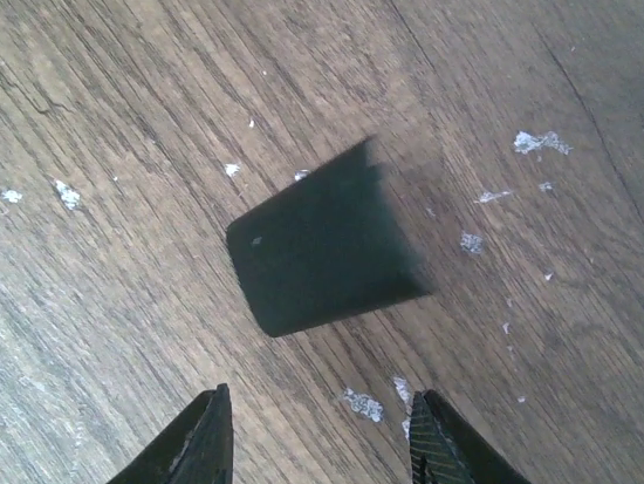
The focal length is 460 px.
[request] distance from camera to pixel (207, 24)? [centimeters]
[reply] roughly 15.9 centimeters
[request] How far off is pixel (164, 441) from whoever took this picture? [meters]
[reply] roughly 0.070 meters
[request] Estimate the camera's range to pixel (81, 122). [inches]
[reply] roughly 5.9 inches
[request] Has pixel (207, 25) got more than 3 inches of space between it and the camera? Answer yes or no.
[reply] yes
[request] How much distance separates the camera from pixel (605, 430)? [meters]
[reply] roughly 0.157 meters
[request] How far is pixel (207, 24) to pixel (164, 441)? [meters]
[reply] roughly 0.139 meters
